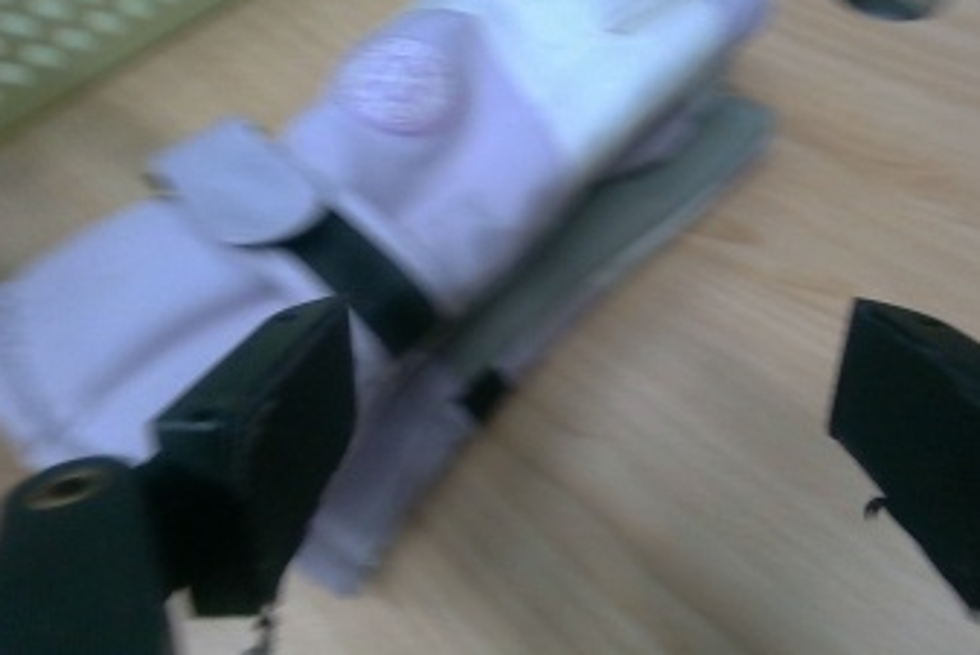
Q: Tell me if the round embossed badge would slide into a 4 cm opening without touching the sides. Reply YES or NO.
A: YES
Q: I want the one farther from the camera, the black strap at pixel x=367, y=280 or the round embossed badge.
A: round embossed badge
